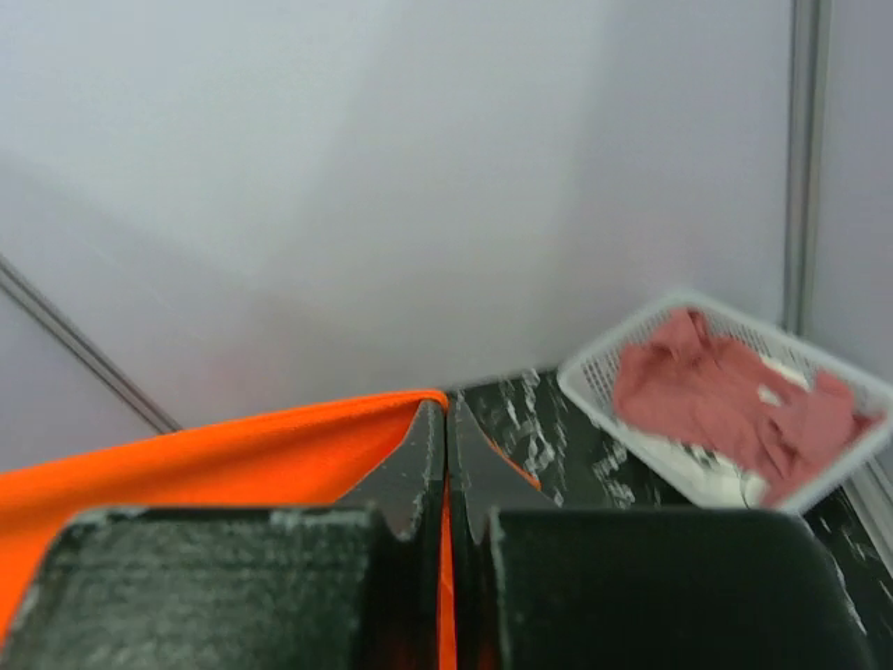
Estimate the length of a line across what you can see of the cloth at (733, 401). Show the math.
Real size ≈ 29.6 cm
Edges: (639, 345), (832, 460)
Apparent size = sqrt((832 - 639)^2 + (460 - 345)^2) = 225 px
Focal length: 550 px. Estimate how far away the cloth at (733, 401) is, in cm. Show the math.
Distance = focal length * real size / apparent size = 550 * 29.6 / 225 = 72.4 cm
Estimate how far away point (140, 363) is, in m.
1.036
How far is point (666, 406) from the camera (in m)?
0.774
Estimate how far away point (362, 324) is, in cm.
93.7
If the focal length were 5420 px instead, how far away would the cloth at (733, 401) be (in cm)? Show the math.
Distance = focal length * real size / apparent size = 5420 * 29.6 / 225 = 713.0 cm
